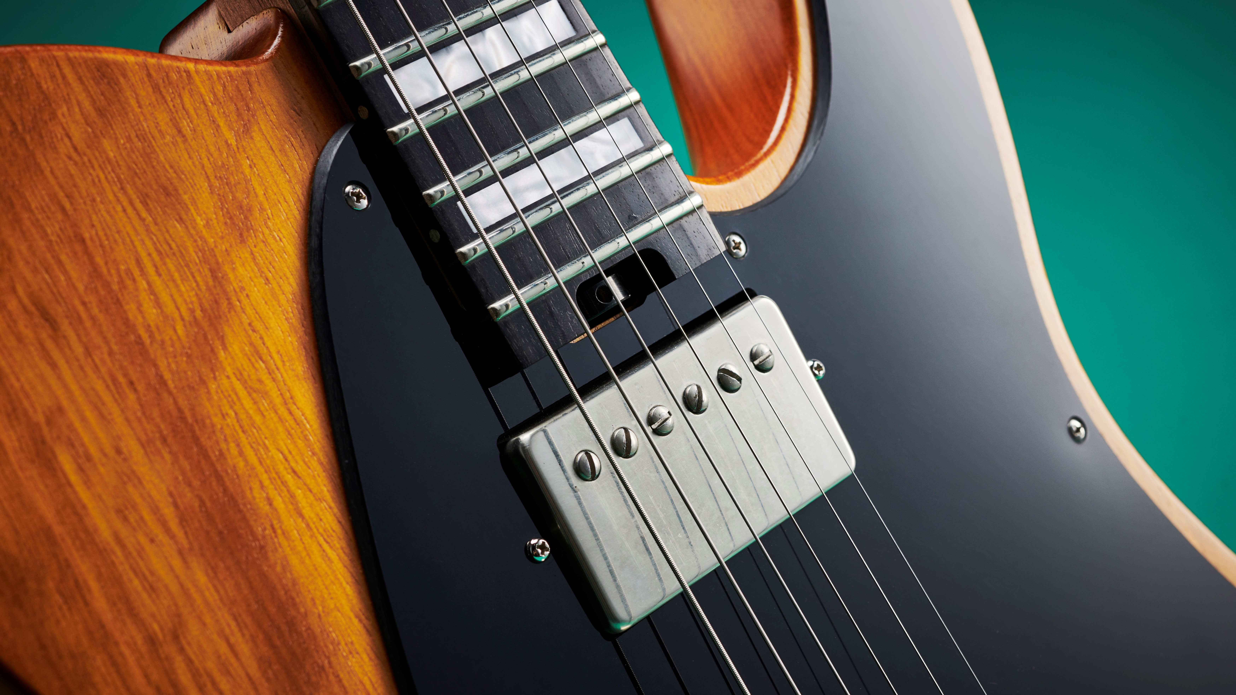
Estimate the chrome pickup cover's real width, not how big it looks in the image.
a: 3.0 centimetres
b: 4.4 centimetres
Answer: b
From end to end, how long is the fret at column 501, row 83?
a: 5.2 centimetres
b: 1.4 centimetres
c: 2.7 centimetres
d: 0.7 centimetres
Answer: a
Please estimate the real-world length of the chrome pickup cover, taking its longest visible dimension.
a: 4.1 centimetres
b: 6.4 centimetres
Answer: b
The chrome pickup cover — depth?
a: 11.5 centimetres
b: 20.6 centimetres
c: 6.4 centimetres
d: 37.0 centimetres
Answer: b
